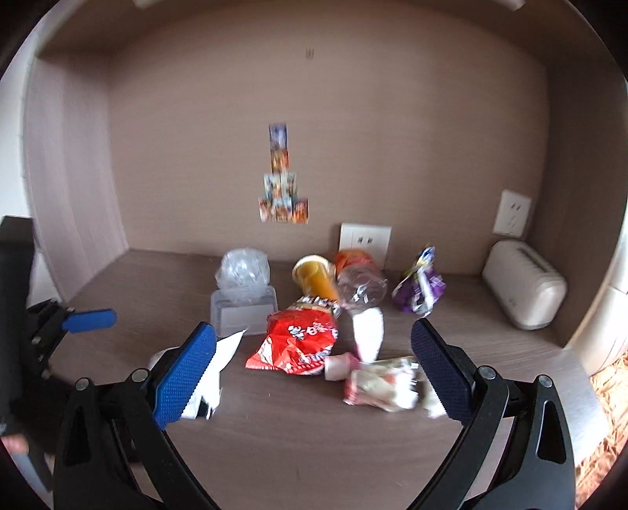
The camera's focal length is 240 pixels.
- How far back is the spot at (168,175) relative to the spot at (516,259), as seen by the camera?
A: 47 mm
B: 84 mm
C: 26 mm
- B
- How far back is the spot at (121,321) relative to the spot at (308,441), as seen by the camera?
A: 196 mm
B: 105 mm
- B
- Where along the depth axis is the spot at (370,92), counting from the camera?
A: 565 mm
B: 295 mm
- B
- Estimate the distance between the camera and the spot at (290,299).
A: 360 mm
B: 203 mm
- A
